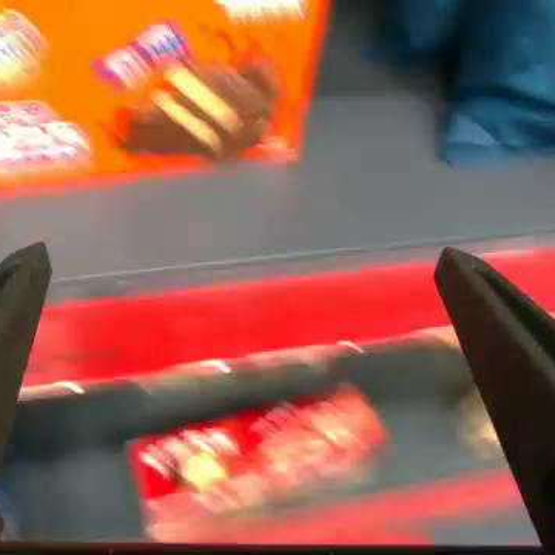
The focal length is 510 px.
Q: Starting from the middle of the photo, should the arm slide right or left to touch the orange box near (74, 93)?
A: left
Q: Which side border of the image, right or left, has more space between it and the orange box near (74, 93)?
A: right
